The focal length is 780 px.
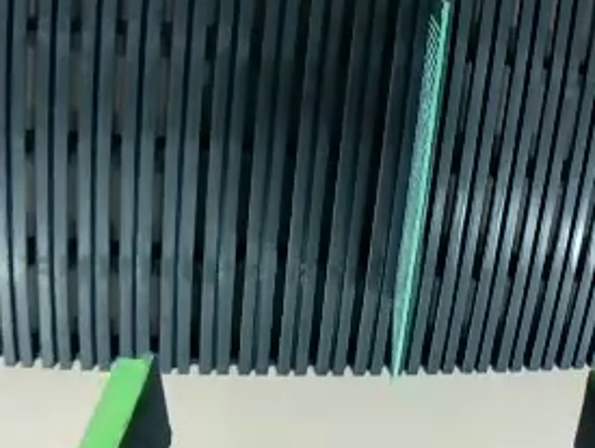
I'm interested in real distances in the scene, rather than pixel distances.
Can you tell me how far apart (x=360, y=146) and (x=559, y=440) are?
203 mm

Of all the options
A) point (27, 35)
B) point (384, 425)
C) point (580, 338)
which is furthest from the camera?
point (384, 425)

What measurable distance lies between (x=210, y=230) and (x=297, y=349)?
6.3 centimetres

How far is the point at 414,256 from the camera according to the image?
303mm

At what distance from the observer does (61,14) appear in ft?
0.83

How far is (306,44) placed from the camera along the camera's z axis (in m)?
0.27

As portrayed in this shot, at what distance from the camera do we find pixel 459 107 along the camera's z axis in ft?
0.95

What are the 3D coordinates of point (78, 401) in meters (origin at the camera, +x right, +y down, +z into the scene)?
(-0.098, 0.080, 0.332)

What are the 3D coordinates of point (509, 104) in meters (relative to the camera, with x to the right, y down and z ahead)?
(0.082, -0.046, 0.288)

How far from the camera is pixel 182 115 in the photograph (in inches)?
10.78

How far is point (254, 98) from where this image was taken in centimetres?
27.7

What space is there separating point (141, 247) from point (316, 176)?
0.07m

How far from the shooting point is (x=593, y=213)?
308 mm

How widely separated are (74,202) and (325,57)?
0.352 feet

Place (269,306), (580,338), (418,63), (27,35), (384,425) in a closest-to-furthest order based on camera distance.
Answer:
(27,35) → (418,63) → (269,306) → (580,338) → (384,425)

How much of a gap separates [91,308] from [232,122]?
92mm

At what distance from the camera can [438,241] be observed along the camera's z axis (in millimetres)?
304

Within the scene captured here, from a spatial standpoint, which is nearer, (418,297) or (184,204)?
(184,204)

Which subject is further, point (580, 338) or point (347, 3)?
point (580, 338)

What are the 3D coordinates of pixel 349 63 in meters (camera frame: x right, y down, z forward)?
(0.018, -0.058, 0.275)

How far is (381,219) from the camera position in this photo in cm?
30.0

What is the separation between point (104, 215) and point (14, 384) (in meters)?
0.10

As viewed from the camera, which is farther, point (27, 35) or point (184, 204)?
point (184, 204)
